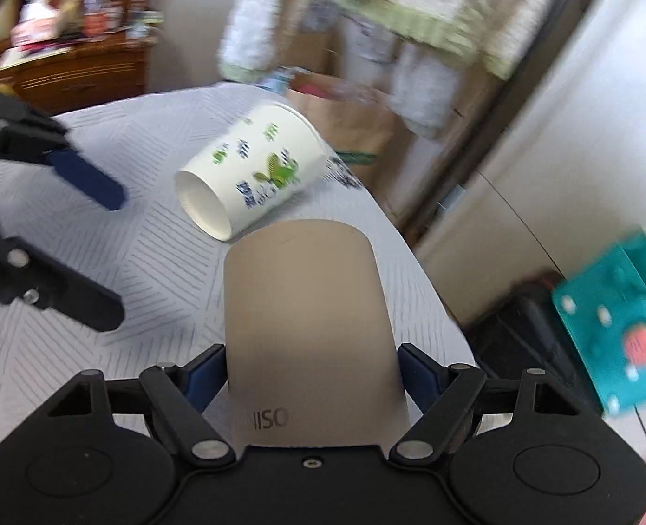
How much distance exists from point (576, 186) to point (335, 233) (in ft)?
2.401

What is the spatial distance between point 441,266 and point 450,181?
0.298 m

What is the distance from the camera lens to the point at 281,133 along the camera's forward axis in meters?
0.206

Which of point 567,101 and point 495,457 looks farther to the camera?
point 567,101

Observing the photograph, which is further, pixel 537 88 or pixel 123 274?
pixel 537 88

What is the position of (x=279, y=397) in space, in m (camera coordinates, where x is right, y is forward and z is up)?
(-0.014, 0.108, -0.045)

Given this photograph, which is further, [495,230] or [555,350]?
[495,230]

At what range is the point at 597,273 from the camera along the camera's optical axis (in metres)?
0.461

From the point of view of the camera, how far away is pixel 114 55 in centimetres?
67.7

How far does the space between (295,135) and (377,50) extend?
103.6 centimetres

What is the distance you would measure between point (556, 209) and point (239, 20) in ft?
2.817

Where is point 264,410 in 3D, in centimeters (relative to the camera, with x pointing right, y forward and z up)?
(-2.0, 10.8, -5.0)

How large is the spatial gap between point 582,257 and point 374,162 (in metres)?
0.680

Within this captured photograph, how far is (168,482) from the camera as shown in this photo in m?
0.043

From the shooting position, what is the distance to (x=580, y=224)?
0.608 metres

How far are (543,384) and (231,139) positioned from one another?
203 mm

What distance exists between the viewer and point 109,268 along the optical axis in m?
0.185

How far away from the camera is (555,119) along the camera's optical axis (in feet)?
1.901

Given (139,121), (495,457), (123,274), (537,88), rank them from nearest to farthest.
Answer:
1. (495,457)
2. (123,274)
3. (139,121)
4. (537,88)

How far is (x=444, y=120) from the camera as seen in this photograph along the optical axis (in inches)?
34.37

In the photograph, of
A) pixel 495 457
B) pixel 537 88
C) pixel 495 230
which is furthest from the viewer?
pixel 495 230

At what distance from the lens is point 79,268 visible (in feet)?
0.581

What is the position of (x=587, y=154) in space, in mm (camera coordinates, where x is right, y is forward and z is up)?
(561, 547, 231)
